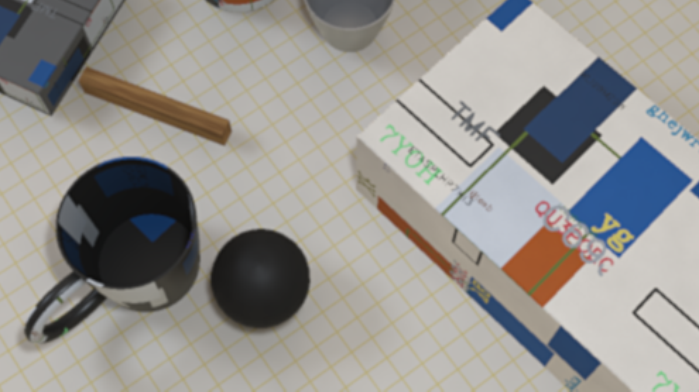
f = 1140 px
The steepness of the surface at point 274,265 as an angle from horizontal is 20 degrees.
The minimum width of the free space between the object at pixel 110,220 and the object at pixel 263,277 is 9 millimetres.
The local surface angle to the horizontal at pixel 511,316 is 90 degrees.
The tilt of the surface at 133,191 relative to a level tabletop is 84 degrees.
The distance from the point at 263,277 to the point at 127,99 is 159 millimetres.
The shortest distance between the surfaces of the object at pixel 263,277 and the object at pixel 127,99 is 70 millimetres.
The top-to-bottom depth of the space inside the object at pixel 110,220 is 73 millimetres.
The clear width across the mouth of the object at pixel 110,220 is 73 millimetres.
